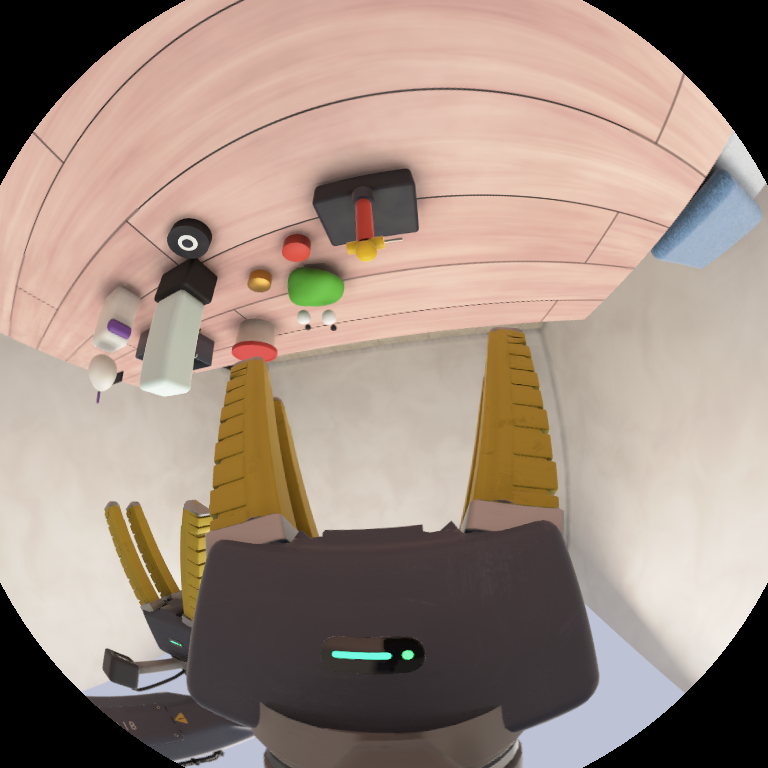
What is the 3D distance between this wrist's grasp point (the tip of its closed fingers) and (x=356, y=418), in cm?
218.3

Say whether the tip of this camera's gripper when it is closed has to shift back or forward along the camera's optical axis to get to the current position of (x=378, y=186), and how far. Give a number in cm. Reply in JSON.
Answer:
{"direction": "forward", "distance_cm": 4.5}

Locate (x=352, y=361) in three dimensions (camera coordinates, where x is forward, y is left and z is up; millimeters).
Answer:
(2433, 296, 212)

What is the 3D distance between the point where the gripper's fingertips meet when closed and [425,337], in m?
2.256

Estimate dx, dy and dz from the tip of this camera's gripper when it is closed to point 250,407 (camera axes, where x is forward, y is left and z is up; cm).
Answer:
(-4.9, 5.1, -1.7)

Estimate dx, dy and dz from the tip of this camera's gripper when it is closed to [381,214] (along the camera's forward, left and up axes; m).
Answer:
(0.076, -0.001, 0.163)

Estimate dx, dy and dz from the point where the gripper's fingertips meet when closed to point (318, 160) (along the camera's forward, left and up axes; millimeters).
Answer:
(32, 59, 206)

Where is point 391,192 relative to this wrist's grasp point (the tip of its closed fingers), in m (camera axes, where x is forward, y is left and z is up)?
(0.050, -0.011, 0.171)

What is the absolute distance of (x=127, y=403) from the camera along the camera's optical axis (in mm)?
1168

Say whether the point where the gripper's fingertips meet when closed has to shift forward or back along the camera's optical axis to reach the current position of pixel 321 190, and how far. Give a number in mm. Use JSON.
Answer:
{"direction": "forward", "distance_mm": 55}

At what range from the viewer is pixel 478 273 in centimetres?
37.6

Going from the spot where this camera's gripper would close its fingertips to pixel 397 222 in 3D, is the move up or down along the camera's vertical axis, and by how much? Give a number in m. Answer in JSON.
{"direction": "up", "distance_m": 0.161}

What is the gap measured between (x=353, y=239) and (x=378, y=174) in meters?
0.079

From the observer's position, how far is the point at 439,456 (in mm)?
2102

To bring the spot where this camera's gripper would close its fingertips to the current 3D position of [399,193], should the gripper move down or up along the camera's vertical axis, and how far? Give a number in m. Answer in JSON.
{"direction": "up", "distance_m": 0.171}

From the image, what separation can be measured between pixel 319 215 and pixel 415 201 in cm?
9.5

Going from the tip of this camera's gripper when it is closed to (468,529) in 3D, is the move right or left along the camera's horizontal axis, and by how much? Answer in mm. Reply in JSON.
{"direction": "right", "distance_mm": 23}

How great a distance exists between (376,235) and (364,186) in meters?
0.067

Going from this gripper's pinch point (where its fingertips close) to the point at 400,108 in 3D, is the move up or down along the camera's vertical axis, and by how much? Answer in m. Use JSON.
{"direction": "up", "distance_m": 0.225}

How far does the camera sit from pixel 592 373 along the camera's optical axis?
1.454 meters
